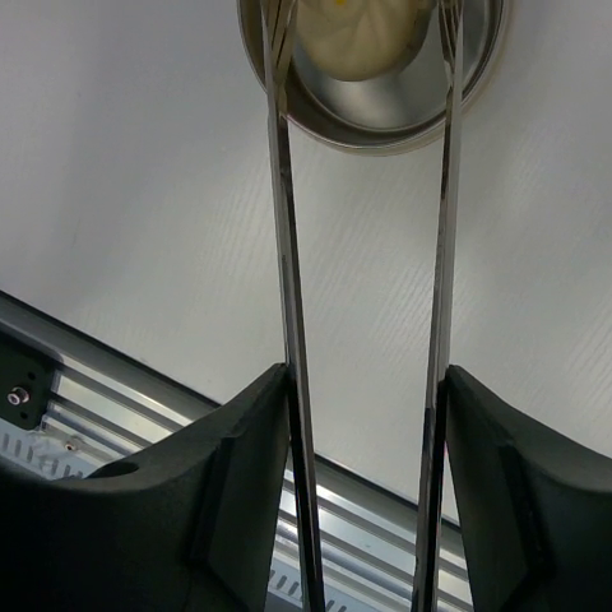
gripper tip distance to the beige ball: 5.9 inches
